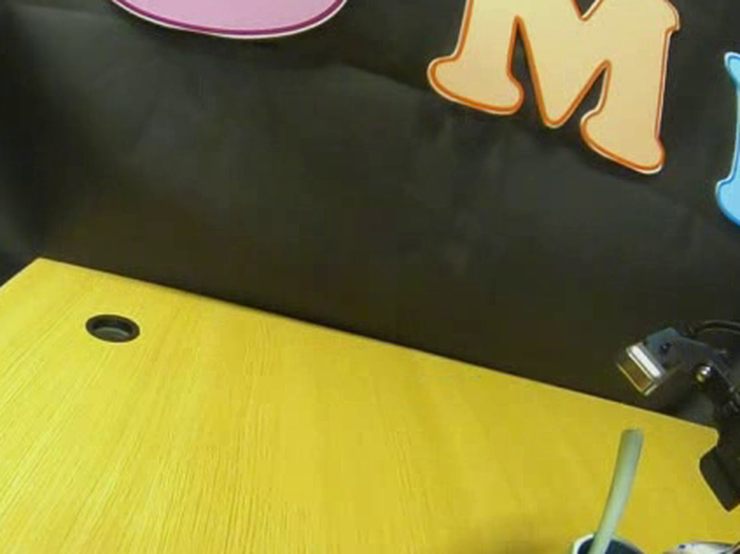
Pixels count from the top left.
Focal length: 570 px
Q: depth from camera for the spot at (x=383, y=236)
A: Around 64.7 cm.
Q: depth from camera for the spot at (x=39, y=542)
A: Around 24.1 cm.
Q: depth from camera for the spot at (x=300, y=145)
A: Around 58.7 cm.
Q: depth from camera for the spot at (x=58, y=474)
A: Around 29.9 cm.
